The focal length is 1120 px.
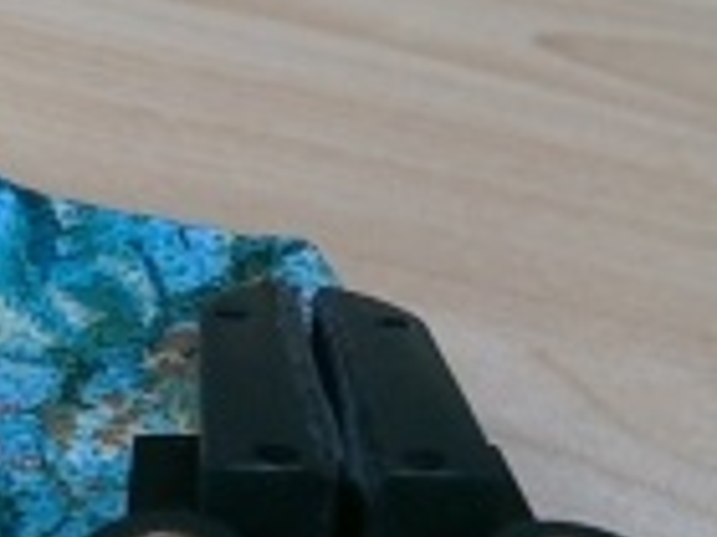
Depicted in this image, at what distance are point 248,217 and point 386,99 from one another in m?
0.033

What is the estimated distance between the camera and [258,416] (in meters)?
0.085

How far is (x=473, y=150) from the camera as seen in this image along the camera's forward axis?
175 millimetres

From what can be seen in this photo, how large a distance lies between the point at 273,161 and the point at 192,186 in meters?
0.013

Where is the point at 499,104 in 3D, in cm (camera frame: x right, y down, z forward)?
(2.1, -2.6, 18.1)

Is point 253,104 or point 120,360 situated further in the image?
point 253,104

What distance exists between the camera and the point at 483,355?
153 mm

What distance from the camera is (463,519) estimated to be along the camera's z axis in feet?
0.254

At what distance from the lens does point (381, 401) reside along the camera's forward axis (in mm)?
88

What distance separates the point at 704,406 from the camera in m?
0.153

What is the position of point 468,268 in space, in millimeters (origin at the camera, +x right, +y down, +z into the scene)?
(15, 0, 161)

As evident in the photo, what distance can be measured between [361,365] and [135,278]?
6.2 centimetres

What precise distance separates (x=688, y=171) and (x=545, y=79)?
0.088 feet

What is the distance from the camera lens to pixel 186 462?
8.8 centimetres

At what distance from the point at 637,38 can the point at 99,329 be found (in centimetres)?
10.6

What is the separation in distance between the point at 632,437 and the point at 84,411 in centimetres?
7.0

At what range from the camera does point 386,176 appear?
17.0 cm

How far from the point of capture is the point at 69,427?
13.4 cm

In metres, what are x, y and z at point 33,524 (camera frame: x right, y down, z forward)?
(-0.039, 0.030, 0.127)
